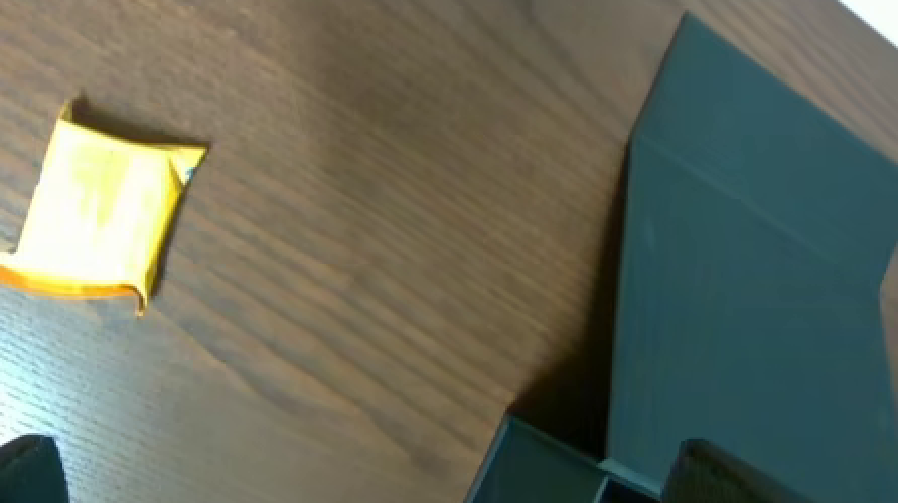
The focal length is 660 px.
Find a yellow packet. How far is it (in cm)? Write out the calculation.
Location: (109, 188)
Edge pixels: (64, 296), (124, 140)
Span in the image = √((124 - 64)² + (296 - 140)²) = 167 px
Actual span ≈ 7.2 cm
Distance from the camera = focal length × actual span / span in the image = 660 × 7.2 / 167 = 28.5 cm
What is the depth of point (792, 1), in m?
0.383
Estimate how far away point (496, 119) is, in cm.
33.4
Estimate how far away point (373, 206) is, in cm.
31.8
